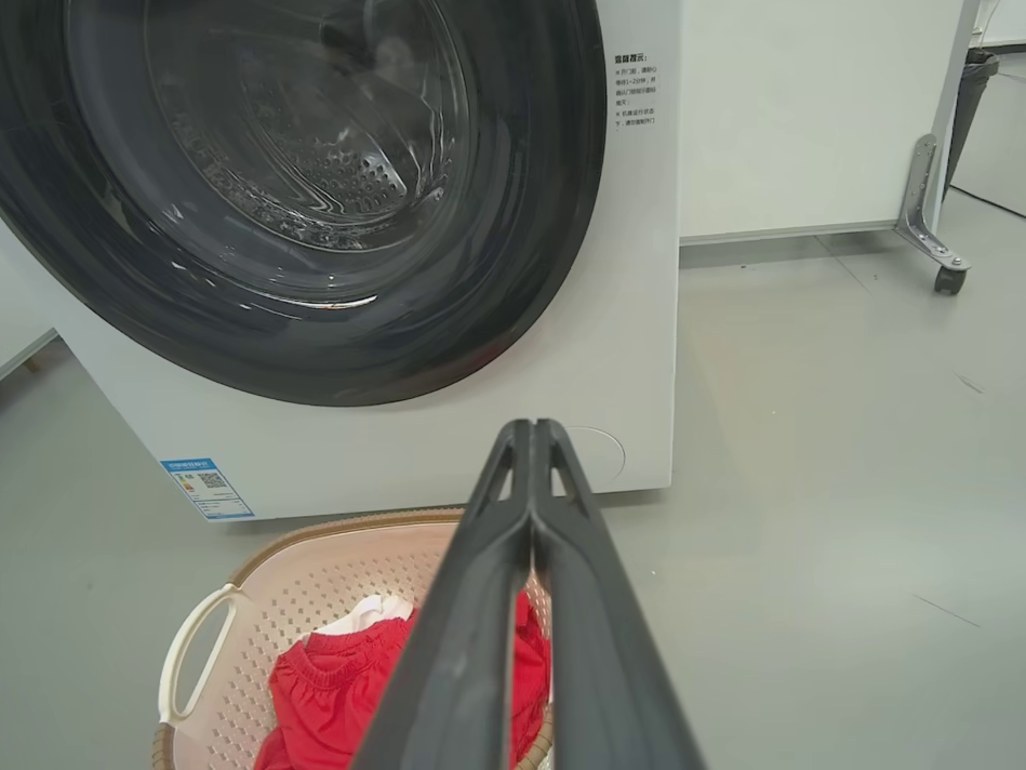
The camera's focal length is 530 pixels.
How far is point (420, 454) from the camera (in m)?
0.599
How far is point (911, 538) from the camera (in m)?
0.580
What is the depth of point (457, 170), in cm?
41.9
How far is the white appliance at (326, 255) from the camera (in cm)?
47.7
